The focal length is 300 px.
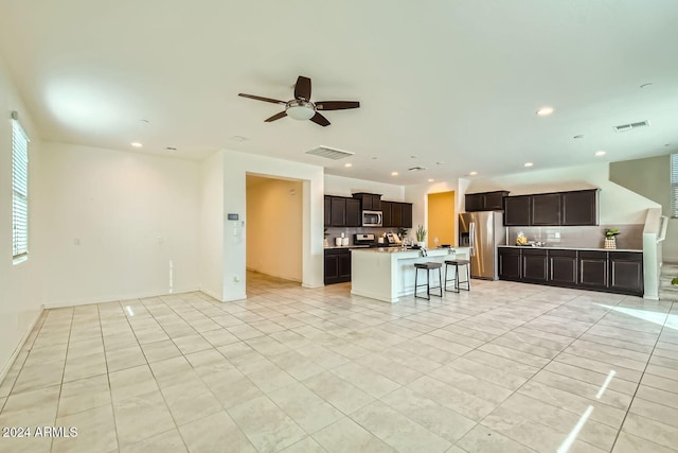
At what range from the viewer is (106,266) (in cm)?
568

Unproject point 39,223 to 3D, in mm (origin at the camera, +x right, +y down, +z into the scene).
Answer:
(-4967, -53, 5055)

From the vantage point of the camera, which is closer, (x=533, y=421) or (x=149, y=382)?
(x=533, y=421)

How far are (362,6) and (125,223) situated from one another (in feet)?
19.3

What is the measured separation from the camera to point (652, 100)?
352 centimetres

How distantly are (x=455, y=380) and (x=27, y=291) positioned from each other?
5210 millimetres

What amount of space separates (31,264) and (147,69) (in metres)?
3.60

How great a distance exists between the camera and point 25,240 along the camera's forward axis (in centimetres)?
423

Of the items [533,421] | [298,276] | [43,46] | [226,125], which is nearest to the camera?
[533,421]

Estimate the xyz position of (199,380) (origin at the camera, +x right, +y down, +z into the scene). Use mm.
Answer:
(-1246, 1374, 2725)

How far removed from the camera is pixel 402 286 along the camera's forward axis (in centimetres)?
604

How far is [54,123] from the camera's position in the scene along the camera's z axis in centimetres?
436

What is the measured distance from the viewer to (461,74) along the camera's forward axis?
2.96 meters

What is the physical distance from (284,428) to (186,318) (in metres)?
3.20

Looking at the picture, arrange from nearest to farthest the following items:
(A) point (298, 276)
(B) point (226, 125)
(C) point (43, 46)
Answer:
(C) point (43, 46)
(B) point (226, 125)
(A) point (298, 276)

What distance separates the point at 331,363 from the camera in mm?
3039

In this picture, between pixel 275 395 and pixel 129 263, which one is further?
pixel 129 263

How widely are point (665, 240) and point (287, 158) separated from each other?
7.97 m

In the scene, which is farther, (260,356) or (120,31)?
(260,356)

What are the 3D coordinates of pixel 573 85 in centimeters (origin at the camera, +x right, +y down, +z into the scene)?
(244, -147, 317)

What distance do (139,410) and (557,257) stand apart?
8.15m

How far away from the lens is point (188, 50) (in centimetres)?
258

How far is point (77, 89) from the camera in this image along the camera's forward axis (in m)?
3.31
